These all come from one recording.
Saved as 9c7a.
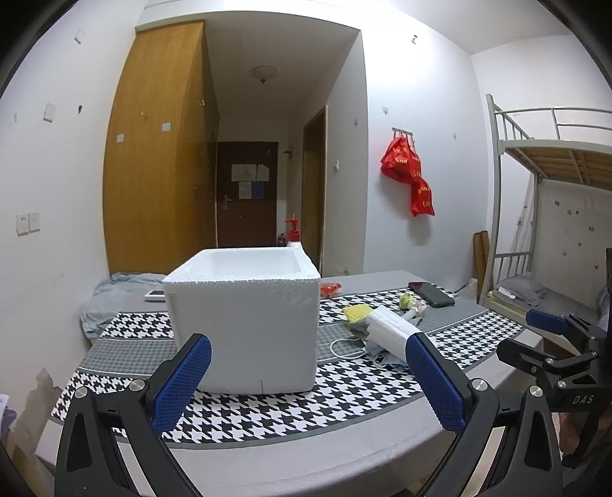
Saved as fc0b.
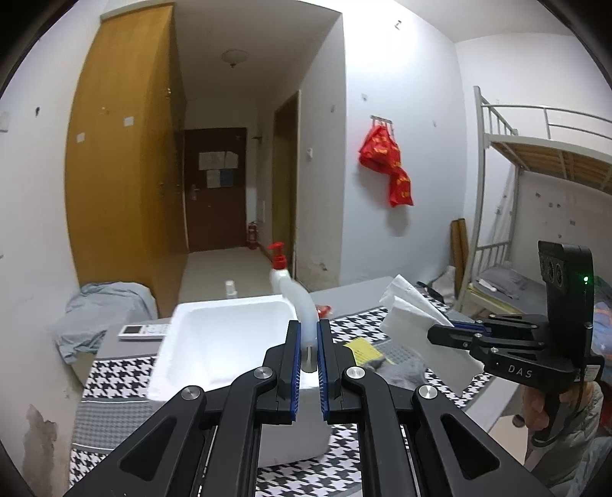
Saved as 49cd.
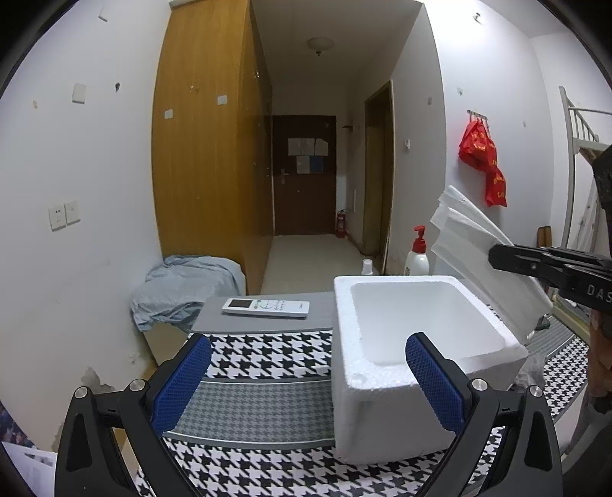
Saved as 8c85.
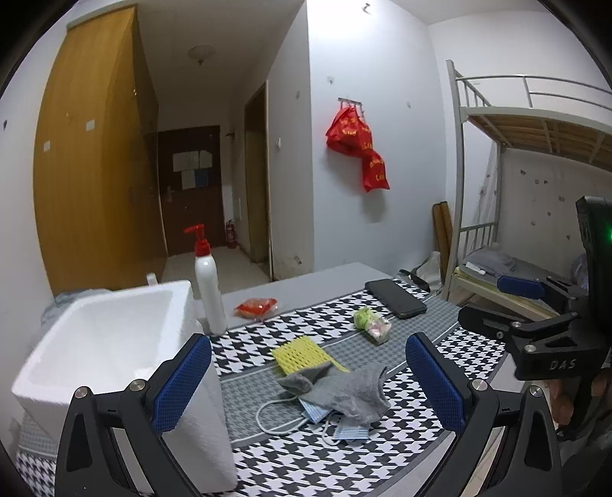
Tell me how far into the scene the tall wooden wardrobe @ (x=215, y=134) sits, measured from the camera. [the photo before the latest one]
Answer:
Roughly 114cm.
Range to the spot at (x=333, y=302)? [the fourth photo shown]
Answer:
Roughly 51cm.
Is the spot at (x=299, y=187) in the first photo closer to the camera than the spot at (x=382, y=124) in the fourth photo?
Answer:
No.
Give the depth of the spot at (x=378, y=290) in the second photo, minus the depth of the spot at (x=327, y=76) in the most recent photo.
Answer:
-46cm.
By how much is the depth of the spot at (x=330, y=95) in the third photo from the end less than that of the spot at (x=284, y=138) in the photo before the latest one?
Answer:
200cm.
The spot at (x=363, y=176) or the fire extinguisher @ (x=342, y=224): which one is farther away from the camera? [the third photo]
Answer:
The fire extinguisher @ (x=342, y=224).
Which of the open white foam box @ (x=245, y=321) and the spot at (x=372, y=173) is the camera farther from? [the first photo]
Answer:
The spot at (x=372, y=173).
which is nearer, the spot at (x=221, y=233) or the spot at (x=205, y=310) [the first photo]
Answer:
The spot at (x=205, y=310).
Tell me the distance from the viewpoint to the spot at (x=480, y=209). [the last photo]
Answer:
Roughly 178cm.
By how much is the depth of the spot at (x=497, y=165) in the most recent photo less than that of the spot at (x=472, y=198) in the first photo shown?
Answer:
36cm.
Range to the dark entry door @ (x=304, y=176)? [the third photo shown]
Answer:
Roughly 367cm.
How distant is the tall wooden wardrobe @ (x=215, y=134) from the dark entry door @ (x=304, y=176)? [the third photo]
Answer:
Roughly 267cm.
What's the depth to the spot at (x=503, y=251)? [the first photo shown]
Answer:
Roughly 182cm.
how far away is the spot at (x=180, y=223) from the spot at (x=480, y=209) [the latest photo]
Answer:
Roughly 404cm.
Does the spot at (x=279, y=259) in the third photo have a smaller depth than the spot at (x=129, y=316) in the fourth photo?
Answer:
No.
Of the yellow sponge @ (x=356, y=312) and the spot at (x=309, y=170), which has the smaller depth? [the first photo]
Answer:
The yellow sponge @ (x=356, y=312).
